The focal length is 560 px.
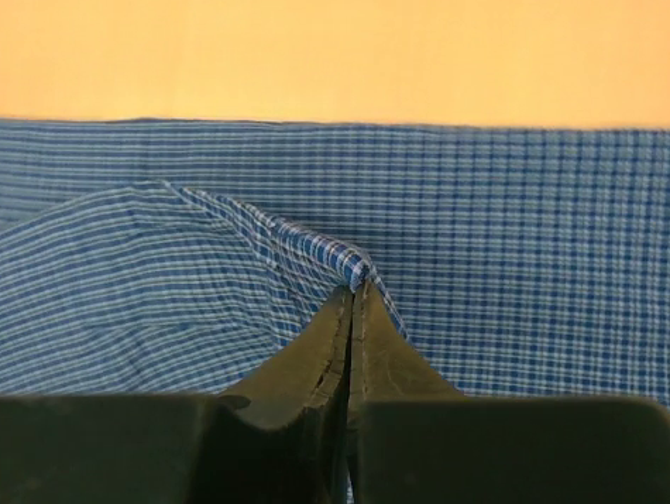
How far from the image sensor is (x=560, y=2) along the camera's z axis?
29.9cm

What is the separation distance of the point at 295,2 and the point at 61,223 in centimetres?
19.5

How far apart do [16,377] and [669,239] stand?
39.2 cm

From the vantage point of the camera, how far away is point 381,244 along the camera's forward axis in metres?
0.308

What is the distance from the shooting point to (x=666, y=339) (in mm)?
272

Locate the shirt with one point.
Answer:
[360,270]

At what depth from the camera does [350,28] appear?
326mm

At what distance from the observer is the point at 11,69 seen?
14.94 inches

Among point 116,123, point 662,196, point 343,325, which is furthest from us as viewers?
point 116,123

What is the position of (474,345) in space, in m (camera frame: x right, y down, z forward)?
(0.075, 0.050, 0.296)

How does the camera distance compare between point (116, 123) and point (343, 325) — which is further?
point (116, 123)

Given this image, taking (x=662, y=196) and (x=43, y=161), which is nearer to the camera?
(x=662, y=196)

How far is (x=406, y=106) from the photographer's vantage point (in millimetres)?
318

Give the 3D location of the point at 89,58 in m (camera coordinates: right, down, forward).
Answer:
(-0.159, -0.126, 0.366)

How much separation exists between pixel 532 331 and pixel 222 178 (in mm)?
193

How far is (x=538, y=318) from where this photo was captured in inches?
11.41

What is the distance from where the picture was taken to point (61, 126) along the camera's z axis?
358 mm

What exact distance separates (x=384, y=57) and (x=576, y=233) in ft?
0.486
